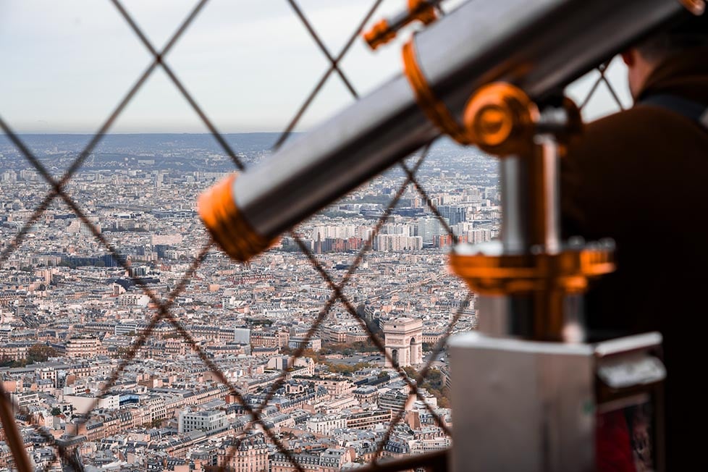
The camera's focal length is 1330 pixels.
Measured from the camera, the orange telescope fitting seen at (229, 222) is 1.75 m away.
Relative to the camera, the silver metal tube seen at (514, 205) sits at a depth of 1.45 m.
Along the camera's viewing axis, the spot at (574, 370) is 1.39 m out.
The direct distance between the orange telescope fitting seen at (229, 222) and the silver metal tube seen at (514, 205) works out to 0.45 m.
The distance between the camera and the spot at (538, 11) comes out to 1.50 m.
